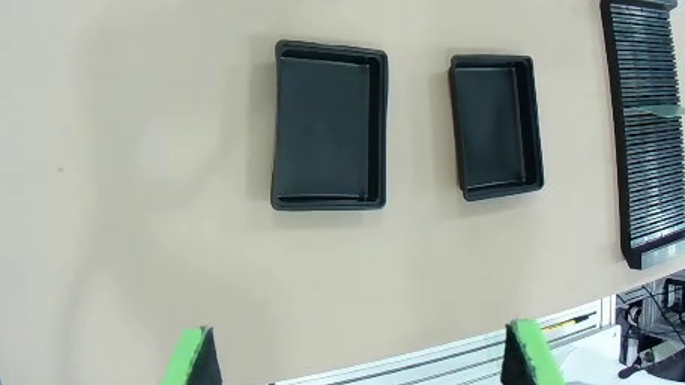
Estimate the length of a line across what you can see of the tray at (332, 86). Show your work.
Actual size ≈ 12.9 cm
Edge pixels: (276, 125), (384, 127)
Size in the image = √((384 − 276)² + (127 − 125)²) = 108 px
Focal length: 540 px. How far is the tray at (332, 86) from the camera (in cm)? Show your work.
Depth = focal length × actual size ÷ size in the image = 540 × 12.9 ÷ 108 = 64.5 cm
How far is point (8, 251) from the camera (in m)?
0.501
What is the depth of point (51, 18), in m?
0.514
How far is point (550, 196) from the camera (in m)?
0.782
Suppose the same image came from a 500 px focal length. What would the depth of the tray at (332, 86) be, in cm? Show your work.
Depth = focal length × actual size ÷ size in the image = 500 × 12.9 ÷ 108 = 59.7 cm
